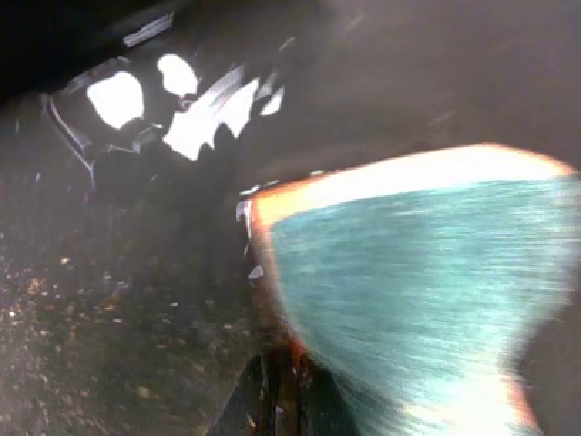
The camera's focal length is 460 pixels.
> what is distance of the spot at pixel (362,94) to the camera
10.5 cm or so.
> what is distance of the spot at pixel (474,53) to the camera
11.1 cm or so.
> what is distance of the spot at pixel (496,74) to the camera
11.3 cm or so.
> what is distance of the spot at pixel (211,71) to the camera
9.7 cm or so.
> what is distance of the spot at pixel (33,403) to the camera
9.4 cm or so.
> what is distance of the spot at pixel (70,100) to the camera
9.1 cm or so.
